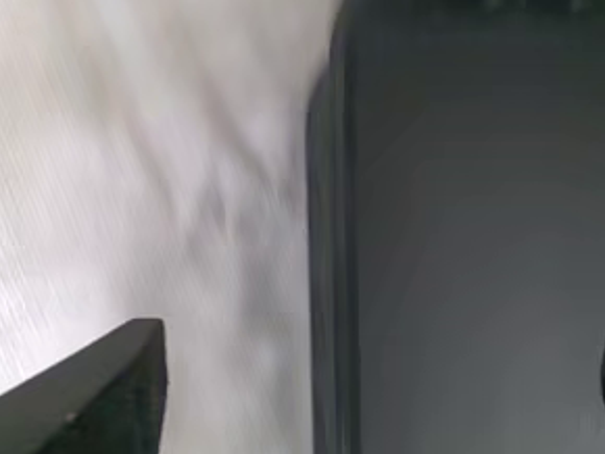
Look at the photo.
What's the depth of the spot at (x=172, y=67) in this frame? Answer: 6.7 in
Which object, the spot at (x=26, y=111) or the spot at (x=34, y=440), has more distance to the camera? Answer: the spot at (x=26, y=111)
At what distance from the camera does the spot at (x=441, y=17) appear? Answer: 7.4 in
9 in: is the spot at (x=259, y=290) farther than that from the camera? Return a boolean. Answer: false
How far from the camera would you say the spot at (x=182, y=405) is? Answer: 6.8 in
